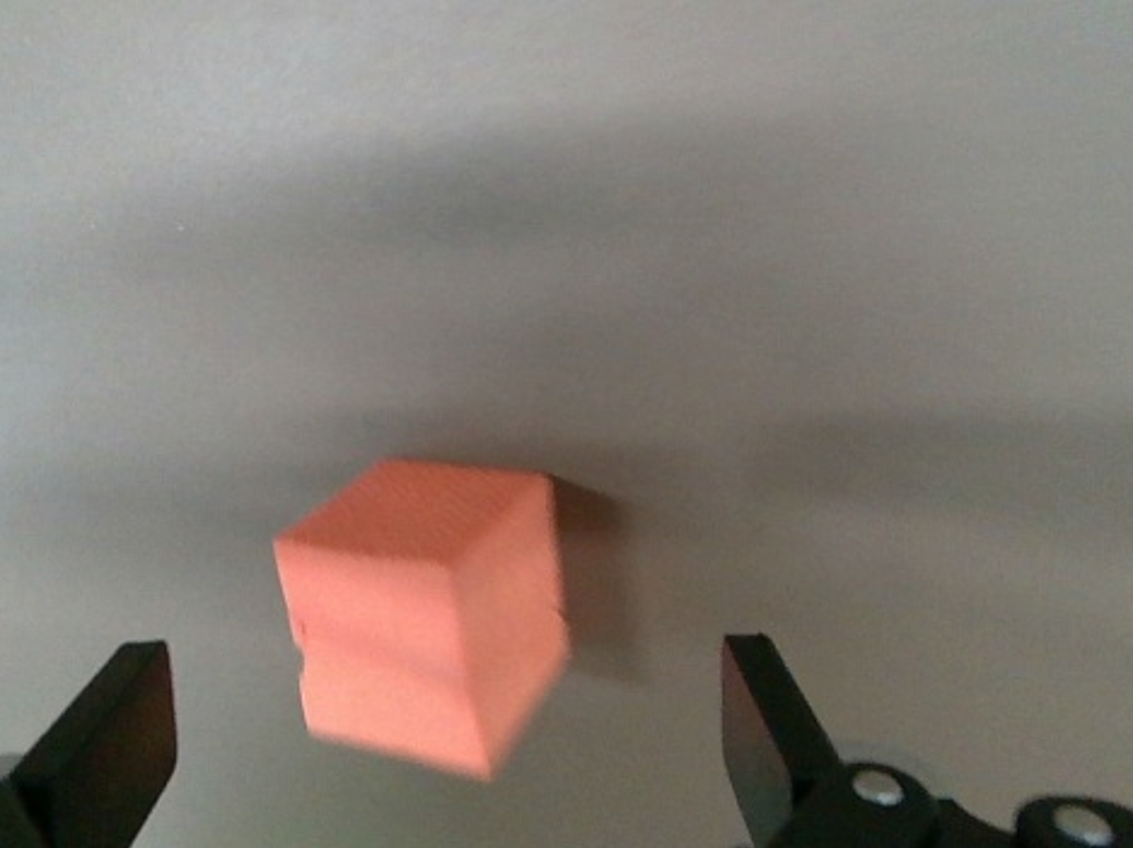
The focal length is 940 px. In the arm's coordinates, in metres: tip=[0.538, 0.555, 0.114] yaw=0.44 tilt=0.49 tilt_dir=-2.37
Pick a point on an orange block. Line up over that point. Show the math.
Orange block: pixel (421, 585)
Spot straight below the gripper: (659, 416)
Offset right in the image ≈ -0.038 m
Offset up in the image ≈ -0.024 m
Image right, in the arm's axes = (cos(yaw), sin(yaw)) = (cos(0.44), sin(0.44)) = (0.905, 0.426)
Image up, in the arm's axes = (-sin(yaw), cos(yaw)) = (-0.426, 0.905)
Move = offset right × image right + offset up × image up = -0.038 × (0.905, 0.426) + (-0.024) × (-0.426, 0.905) = (-0.024, -0.038) m
Target = tip + move = (0.538, 0.555) + (-0.024, -0.038) = (0.514, 0.517) m
Distance to move = √((-0.024)² + (-0.038)²) = 0.045 m
Lined up to begin with (within 0.02 m)? 0.045 ≥ 0.02, so no
